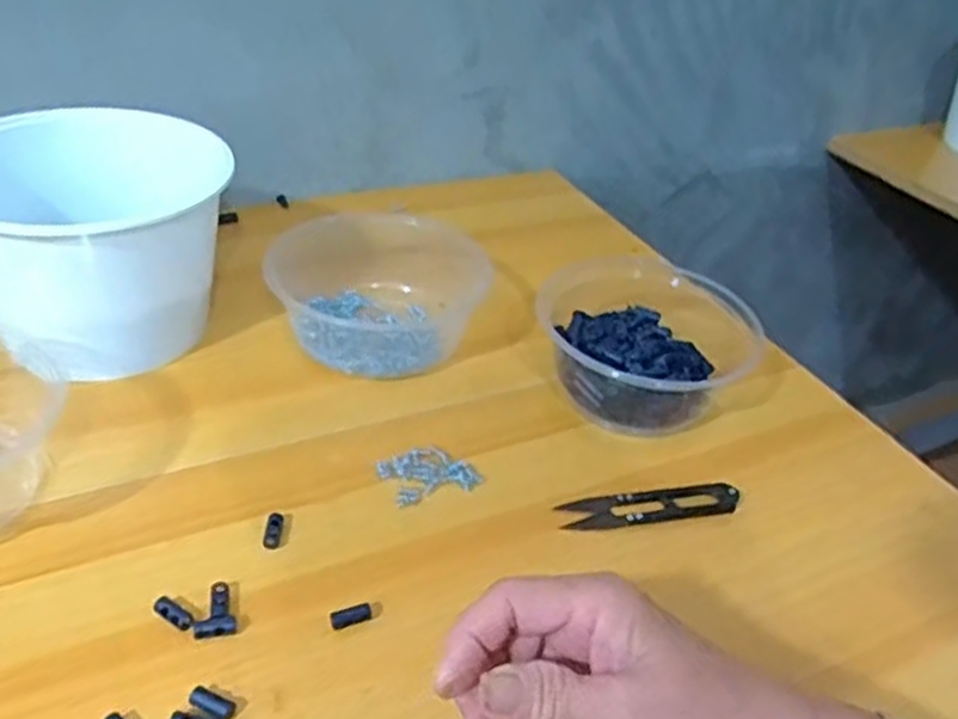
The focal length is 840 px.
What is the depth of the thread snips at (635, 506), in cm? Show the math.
Endpoints: (556, 511), (738, 489)
Real span ~ 9.9 cm
Span in the image = sqrt((738 - 556)**2 + (511 - 489)**2) = 183 px
Distance from the camera = focal length * real span / span in the image = 840 * 9.9 / 183 = 45.4 cm
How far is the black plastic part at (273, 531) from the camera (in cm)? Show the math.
Endpoints: (278, 512), (270, 549)
Real span ~ 1.9 cm
Span in the image = sqrt((278 - 270)**2 + (549 - 512)**2) = 38 px
Distance from the camera = focal length * real span / span in the image = 840 * 1.9 / 38 = 42.0 cm
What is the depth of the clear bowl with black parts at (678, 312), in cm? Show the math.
Endpoints: (542, 327), (762, 327)
Real span ~ 14.3 cm
Span in the image = 762 - 542 = 220 px
Distance from the camera = focal length * real span / span in the image = 840 * 14.3 / 220 = 54.6 cm
